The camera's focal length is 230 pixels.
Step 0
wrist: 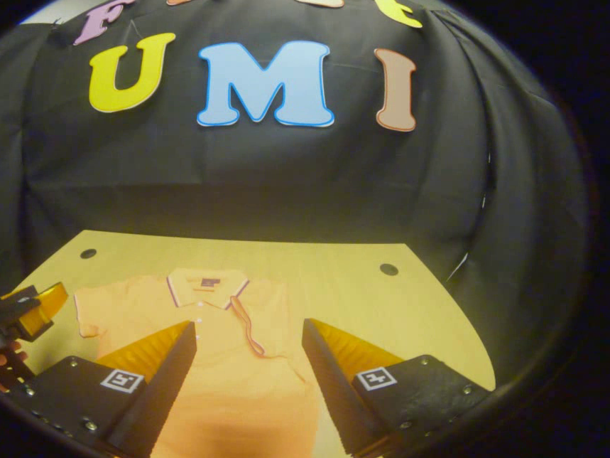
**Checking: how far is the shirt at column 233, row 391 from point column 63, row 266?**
The distance from the shirt at column 233, row 391 to point column 63, row 266 is 21.4 in.

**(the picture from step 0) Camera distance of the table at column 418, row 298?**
From the lens, the table at column 418, row 298 is about 18.0 in away.

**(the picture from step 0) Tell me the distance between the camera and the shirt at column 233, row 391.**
The shirt at column 233, row 391 appears at a camera distance of 8.7 in.

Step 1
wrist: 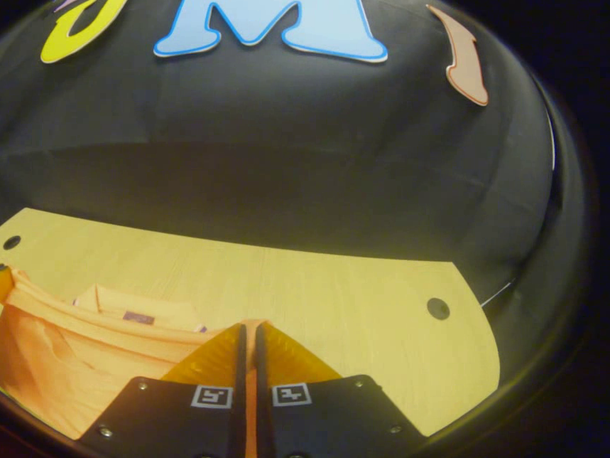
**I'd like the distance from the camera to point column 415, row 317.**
Judging by eye, point column 415, row 317 is 11.5 in from the camera.

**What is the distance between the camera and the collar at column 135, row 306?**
From the lens, the collar at column 135, row 306 is about 7.7 in away.

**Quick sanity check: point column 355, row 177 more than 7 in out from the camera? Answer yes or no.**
Yes

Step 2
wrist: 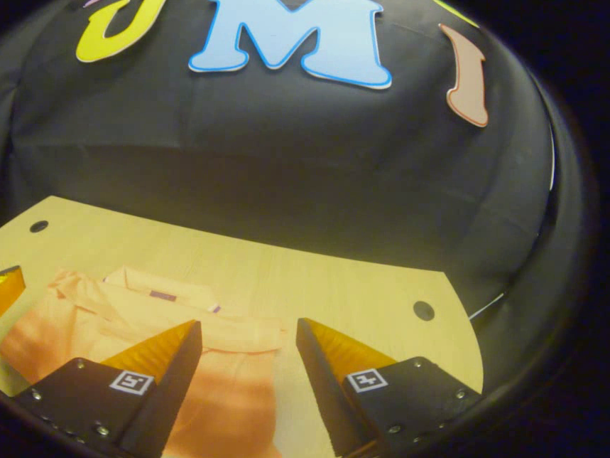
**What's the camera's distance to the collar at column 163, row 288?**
From the viewpoint of this photo, the collar at column 163, row 288 is 10.1 in away.

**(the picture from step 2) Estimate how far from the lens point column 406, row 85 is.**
Point column 406, row 85 is at a depth of 11.4 in.

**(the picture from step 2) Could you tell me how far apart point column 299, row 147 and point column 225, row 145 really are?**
The direct distance between point column 299, row 147 and point column 225, row 145 works out to 4.7 in.

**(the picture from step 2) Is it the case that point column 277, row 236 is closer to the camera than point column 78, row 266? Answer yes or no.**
No

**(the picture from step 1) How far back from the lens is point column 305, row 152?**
Along the camera's viewing axis, point column 305, row 152 is 11.8 in out.

